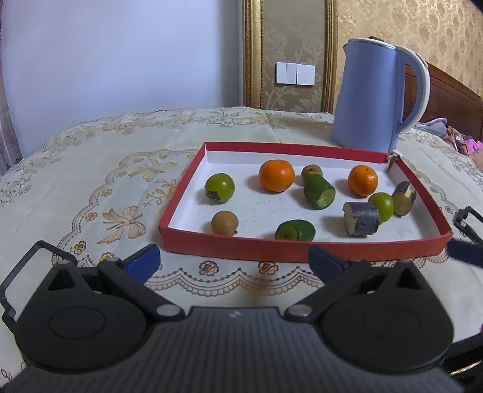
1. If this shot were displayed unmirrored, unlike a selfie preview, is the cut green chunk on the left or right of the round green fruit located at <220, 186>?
right
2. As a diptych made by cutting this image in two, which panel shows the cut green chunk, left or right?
right
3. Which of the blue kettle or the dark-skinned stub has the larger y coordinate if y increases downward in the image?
the dark-skinned stub
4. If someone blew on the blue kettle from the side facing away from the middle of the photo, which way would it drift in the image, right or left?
left
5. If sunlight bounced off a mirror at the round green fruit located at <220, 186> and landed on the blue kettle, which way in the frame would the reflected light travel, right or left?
right
